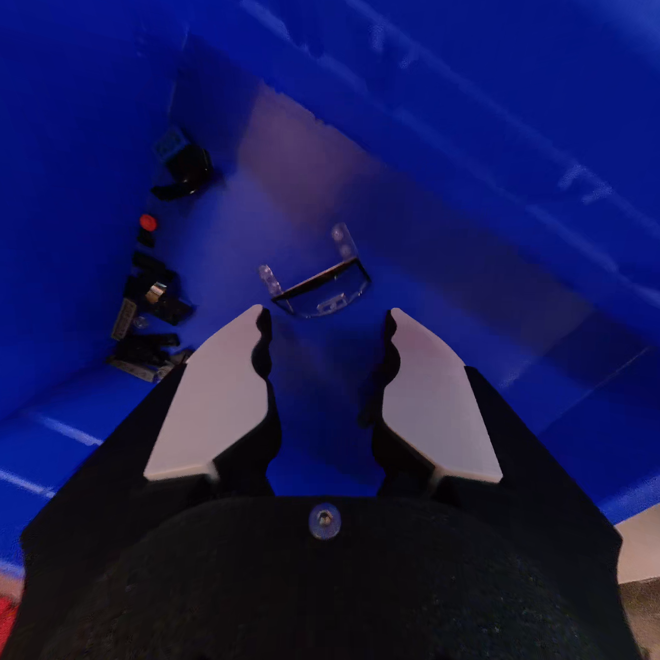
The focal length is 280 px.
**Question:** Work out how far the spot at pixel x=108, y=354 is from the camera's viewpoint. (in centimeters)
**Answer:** Approximately 17.9 cm.

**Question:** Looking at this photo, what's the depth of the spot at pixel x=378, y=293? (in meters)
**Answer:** 0.149 m.

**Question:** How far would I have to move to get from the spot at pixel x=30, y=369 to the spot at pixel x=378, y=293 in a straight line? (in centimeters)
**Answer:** Best guess: 17.5 cm.

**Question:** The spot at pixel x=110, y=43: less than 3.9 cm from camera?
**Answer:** No

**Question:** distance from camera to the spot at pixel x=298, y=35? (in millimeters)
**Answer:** Somewhere near 69 mm.

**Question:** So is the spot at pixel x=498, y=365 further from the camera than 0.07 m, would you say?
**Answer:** Yes

